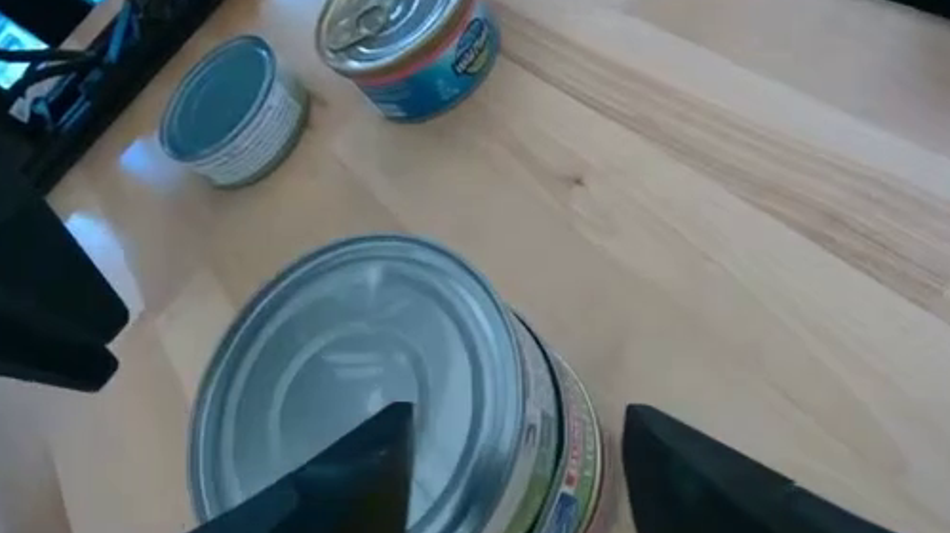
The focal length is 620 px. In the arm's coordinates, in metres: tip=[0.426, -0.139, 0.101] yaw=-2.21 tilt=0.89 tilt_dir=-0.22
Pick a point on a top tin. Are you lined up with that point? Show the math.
Top tin: pixel (330, 379)
Spot straight below the gripper: (521, 431)
Error right in the picture ≈ -0.040 m
Error up in the picture ≈ 0.015 m
Picture right, in the arm's axes = (cos(yaw), sin(yaw)) = (cos(-2.21), sin(-2.21)) = (-0.597, -0.803)
Picture up, in the arm's axes = (-sin(yaw), cos(yaw)) = (0.803, -0.597)
Move = error right · picture right + error up · picture up = -0.040 · (-0.597, -0.803) + 0.015 · (0.803, -0.597) = (0.036, 0.023) m
New position = tip + move = (0.426, -0.139) + (0.036, 0.023) = (0.462, -0.116) m
Distance to move = √(0.036² + 0.023²) = 0.043 m
Lined up (within 0.02 m)? 0.043 ≥ 0.02, so no
